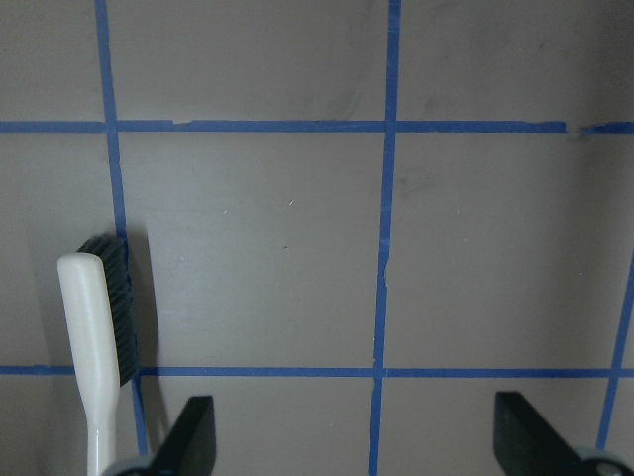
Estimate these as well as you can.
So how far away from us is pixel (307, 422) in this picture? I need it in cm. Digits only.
48
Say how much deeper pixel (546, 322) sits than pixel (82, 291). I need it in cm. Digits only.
7
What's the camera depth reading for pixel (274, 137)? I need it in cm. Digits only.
41
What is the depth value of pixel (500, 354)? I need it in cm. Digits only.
46
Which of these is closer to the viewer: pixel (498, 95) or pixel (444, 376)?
pixel (498, 95)
